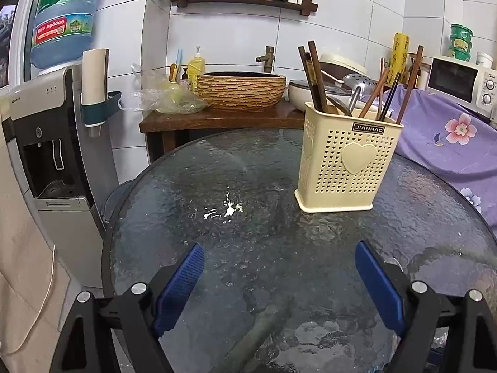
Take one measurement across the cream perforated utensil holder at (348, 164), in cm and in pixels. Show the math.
Actual span ≈ 16.9 cm
Edge pixels: (340, 211), (355, 109)
Span in pixels = √((355 - 340)² + (211 - 109)²) = 103 px
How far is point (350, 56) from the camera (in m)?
1.176
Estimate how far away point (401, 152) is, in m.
0.814
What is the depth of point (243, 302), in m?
0.202
